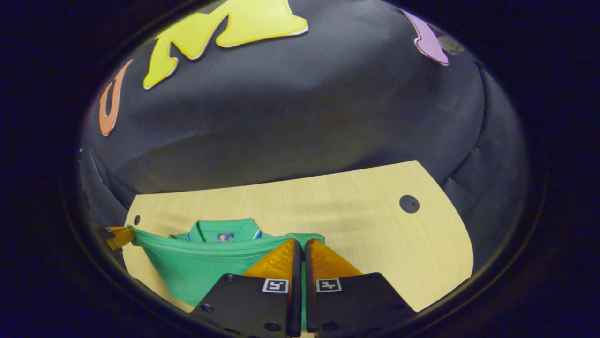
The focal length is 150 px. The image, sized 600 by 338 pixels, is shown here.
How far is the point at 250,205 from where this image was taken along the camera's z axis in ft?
1.066

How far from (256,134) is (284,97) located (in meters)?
0.094

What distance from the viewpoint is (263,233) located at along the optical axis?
26.8 centimetres

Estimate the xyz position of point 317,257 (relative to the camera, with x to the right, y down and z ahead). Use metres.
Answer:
(0.013, 0.074, 0.100)

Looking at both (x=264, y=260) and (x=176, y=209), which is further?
(x=176, y=209)

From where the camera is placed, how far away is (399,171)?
1.167 ft

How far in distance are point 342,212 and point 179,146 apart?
0.392 metres

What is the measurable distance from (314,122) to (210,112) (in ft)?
0.645

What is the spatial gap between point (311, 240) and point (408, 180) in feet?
1.121

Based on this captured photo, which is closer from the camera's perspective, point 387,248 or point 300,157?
point 387,248

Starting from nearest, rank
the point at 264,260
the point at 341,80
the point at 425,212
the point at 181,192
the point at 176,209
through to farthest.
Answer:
the point at 264,260 → the point at 341,80 → the point at 425,212 → the point at 176,209 → the point at 181,192

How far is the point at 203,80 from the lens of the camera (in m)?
0.169

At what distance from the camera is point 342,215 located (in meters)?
0.285

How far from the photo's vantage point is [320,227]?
0.884ft

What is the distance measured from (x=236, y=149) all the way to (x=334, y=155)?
216mm

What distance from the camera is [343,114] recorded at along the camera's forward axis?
0.257 m

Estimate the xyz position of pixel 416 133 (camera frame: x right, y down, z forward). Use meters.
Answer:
(0.305, -0.120, 0.295)

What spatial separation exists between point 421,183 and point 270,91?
0.428 metres

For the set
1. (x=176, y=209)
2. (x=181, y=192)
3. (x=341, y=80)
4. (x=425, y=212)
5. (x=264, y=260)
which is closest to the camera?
(x=264, y=260)

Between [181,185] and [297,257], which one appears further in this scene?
[181,185]

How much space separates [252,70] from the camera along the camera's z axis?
0.585ft

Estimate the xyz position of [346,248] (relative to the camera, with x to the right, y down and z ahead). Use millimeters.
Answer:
(80, 150, 228)

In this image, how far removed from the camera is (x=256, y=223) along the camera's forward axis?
0.945ft
